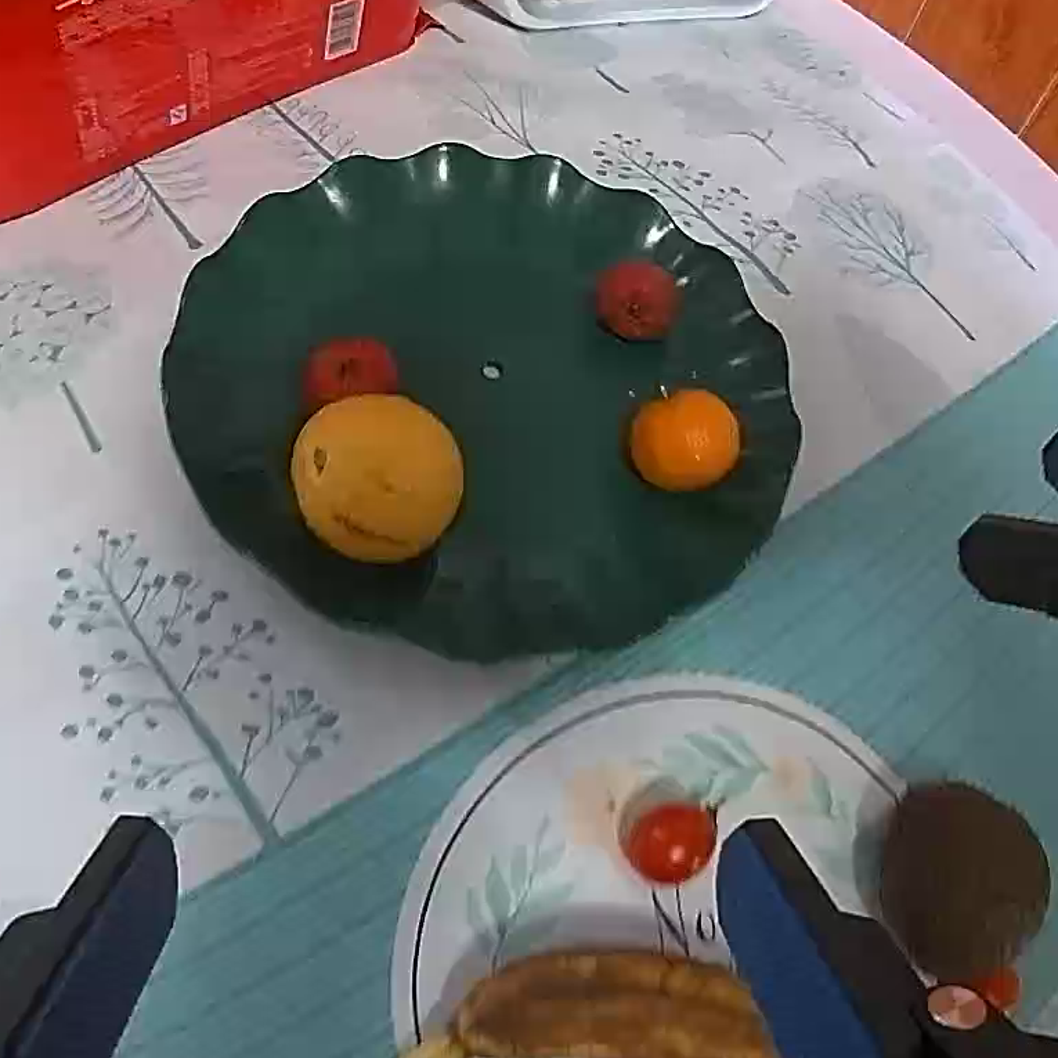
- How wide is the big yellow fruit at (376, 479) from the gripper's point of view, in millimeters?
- 54 millimeters.
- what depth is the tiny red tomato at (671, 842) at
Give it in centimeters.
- 24.5 centimeters.
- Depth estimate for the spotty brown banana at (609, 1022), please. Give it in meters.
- 0.214 meters.
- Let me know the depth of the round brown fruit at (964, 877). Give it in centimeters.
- 21.5 centimeters.
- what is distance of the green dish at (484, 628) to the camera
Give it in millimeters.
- 269 millimeters.
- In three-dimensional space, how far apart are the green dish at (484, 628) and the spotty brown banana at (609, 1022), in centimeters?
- 12.6 centimeters.
